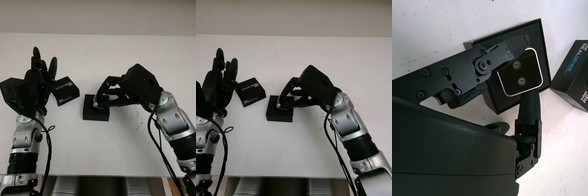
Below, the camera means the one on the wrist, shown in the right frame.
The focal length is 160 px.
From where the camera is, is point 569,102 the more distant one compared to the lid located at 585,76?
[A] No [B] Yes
B
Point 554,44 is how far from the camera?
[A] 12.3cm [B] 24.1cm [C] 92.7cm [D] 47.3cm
B
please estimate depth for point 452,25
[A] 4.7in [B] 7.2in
B
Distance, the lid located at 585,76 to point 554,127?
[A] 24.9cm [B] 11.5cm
B
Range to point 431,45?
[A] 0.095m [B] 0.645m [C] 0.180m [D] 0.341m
C
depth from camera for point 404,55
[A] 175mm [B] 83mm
A
